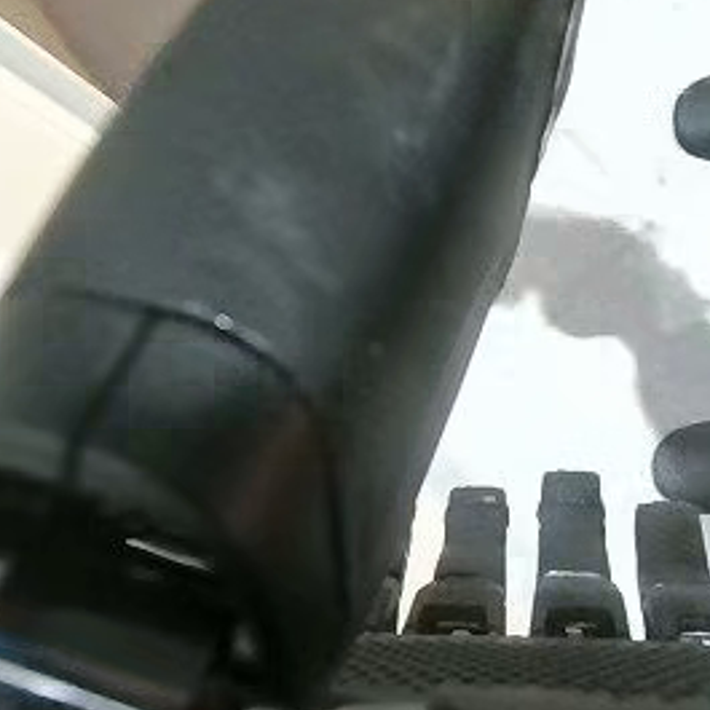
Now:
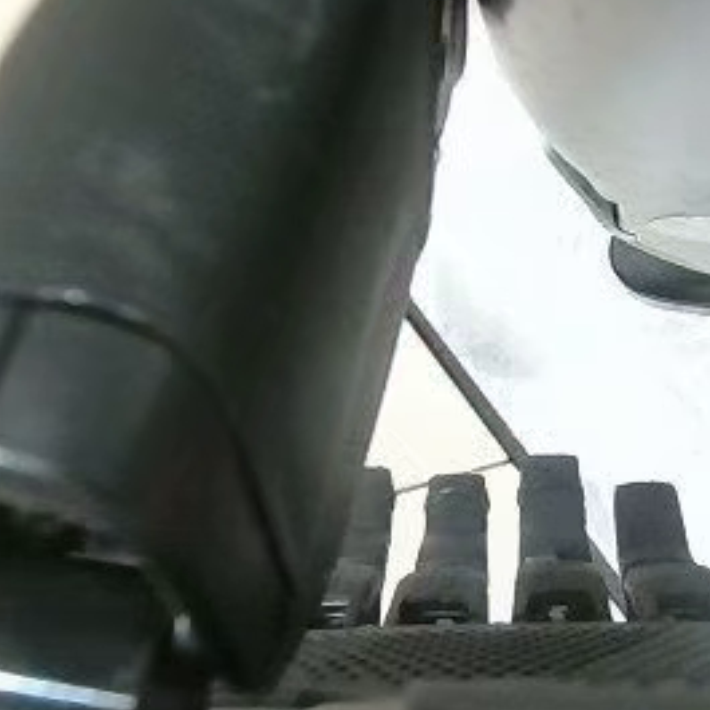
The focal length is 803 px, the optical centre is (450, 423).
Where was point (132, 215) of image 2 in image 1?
moved
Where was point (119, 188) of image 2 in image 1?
moved
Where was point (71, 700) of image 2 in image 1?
moved
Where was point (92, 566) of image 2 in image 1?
on the gripper
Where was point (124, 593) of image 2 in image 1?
on the gripper
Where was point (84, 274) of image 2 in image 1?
moved
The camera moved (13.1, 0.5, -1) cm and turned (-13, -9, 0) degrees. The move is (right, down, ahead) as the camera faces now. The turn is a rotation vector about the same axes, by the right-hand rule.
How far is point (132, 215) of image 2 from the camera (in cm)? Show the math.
Match in image 1: it moved, so can't triangulate
Estimated depth ~ 5.2 cm
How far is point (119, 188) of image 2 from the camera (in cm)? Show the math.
Match in image 1: it moved, so can't triangulate
Estimated depth ~ 5.2 cm
